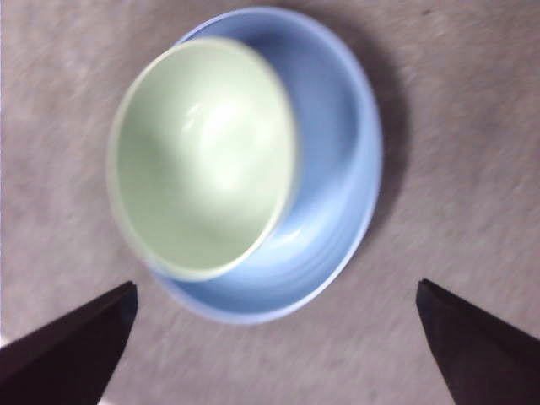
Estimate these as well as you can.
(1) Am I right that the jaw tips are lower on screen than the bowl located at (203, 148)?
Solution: yes
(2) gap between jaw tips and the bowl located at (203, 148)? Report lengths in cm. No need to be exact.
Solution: 19
